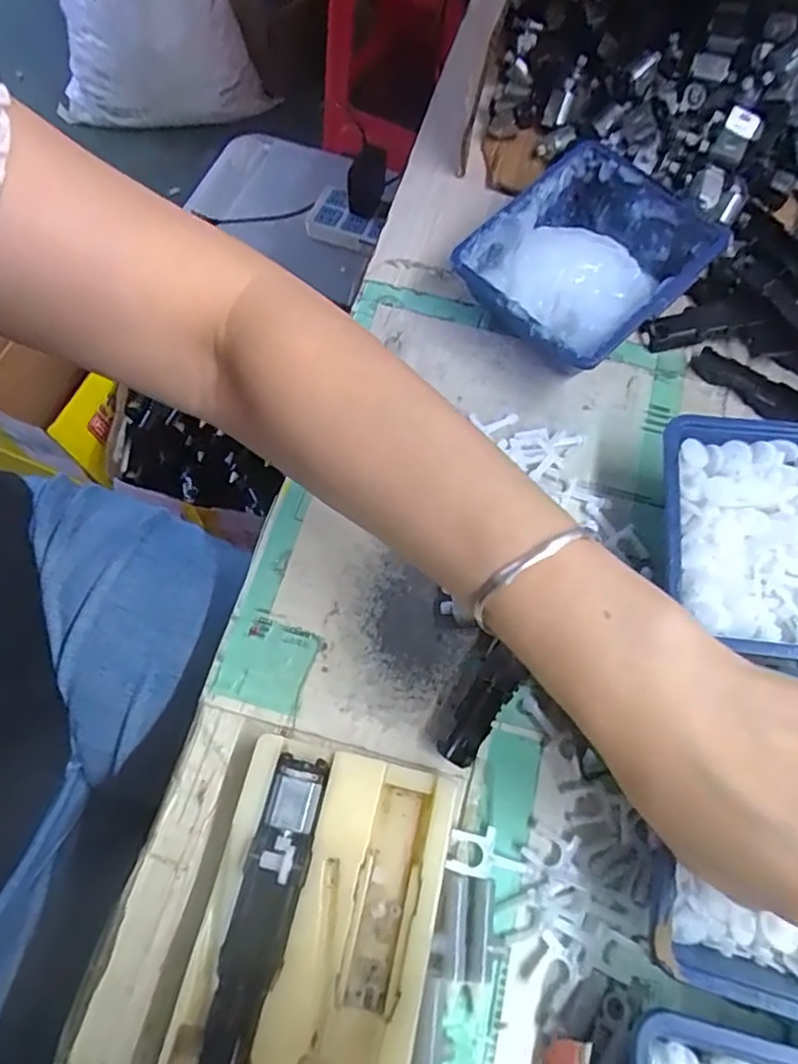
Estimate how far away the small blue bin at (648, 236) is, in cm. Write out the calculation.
Endpoints: (504, 326), (664, 188)
Physical span ≈ 12.7 cm
Span in pixels = √((664 - 504)² + (326 - 188)²) = 211 px
Focal length ≈ 640 px
Distance = focal length · physical span / span in pixels = 640 · 12.7 / 211 = 38.5 cm
